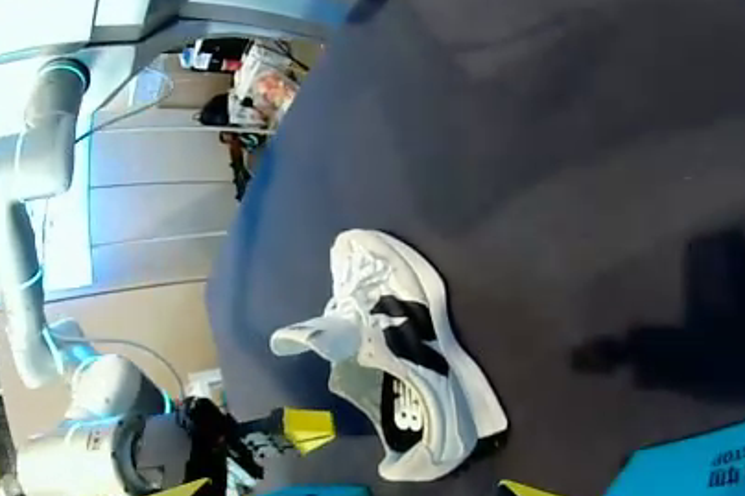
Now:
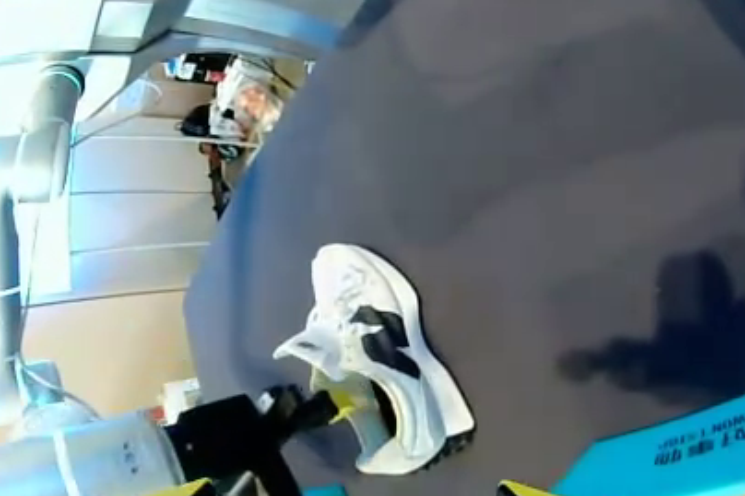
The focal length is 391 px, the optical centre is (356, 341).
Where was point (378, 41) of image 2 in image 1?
[392, 14]
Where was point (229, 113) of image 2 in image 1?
[248, 101]
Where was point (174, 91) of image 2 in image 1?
[190, 81]
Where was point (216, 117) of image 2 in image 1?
[235, 105]
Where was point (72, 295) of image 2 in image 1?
[93, 289]
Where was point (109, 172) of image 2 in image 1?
[128, 165]
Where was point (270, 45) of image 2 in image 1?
[281, 27]
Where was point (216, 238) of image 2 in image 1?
[231, 227]
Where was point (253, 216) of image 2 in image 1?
[269, 203]
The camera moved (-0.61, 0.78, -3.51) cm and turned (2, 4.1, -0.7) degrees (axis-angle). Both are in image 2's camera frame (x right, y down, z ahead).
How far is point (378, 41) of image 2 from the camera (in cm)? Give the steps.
In image 1: (392, 14)
Lens distortion: too large to triangulate
Depth by eye ≈ 41.4 cm
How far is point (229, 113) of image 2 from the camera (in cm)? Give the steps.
In image 1: (248, 101)
Lens distortion: too large to triangulate
Depth by eye ≈ 221.0 cm
